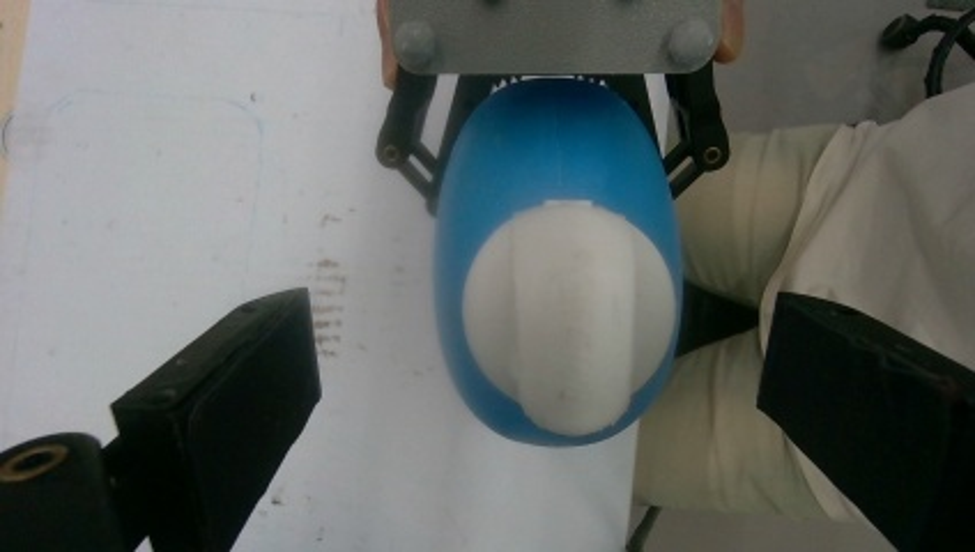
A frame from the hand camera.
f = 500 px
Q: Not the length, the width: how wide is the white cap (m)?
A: 0.036 m.
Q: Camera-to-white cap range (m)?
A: 0.077 m.
